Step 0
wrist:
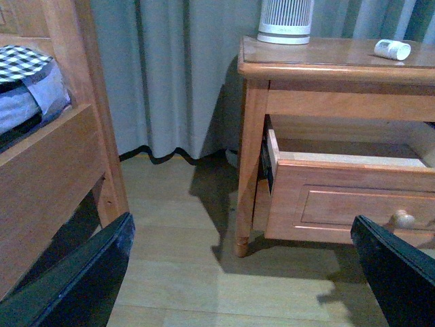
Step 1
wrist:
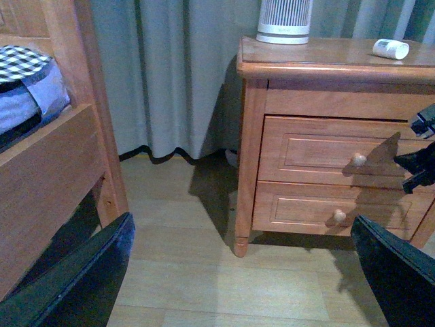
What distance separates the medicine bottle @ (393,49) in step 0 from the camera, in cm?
45.7
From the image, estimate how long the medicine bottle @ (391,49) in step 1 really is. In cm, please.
6.1
